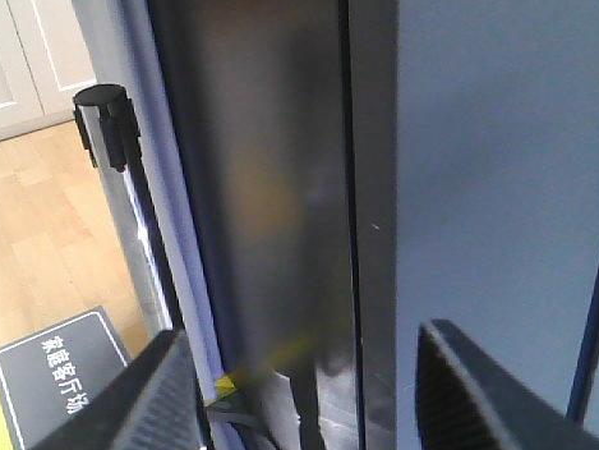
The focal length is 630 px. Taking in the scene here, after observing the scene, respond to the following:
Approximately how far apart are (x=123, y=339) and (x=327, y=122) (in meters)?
1.26

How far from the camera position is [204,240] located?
126.3 cm

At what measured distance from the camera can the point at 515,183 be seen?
0.70 metres

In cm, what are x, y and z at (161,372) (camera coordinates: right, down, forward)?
(-2.1, 2.3, 9.8)

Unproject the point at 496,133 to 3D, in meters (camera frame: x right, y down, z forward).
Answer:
(0.201, -0.094, 0.645)

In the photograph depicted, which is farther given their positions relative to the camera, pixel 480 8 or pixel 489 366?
pixel 480 8

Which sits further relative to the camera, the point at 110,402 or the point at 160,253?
the point at 160,253

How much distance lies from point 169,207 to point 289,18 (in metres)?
0.63

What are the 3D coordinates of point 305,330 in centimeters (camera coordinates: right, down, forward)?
(0.9, 15.7, 94.3)

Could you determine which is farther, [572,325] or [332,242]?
[572,325]

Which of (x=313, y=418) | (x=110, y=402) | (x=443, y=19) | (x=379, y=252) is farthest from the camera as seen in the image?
(x=313, y=418)

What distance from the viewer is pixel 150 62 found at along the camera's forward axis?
3.456ft

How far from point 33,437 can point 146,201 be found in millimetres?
884

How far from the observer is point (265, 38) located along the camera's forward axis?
0.71m

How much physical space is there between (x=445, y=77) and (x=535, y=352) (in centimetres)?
51.4

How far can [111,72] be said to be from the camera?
103.7 centimetres

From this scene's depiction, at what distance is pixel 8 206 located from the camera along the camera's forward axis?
7.846 feet

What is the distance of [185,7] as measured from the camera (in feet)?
2.90

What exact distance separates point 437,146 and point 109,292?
4.944 ft

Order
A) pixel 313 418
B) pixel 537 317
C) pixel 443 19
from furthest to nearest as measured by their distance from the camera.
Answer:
1. pixel 313 418
2. pixel 537 317
3. pixel 443 19

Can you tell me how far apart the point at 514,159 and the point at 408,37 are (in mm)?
228

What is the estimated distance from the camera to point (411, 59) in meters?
0.54

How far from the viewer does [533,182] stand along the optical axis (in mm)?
719
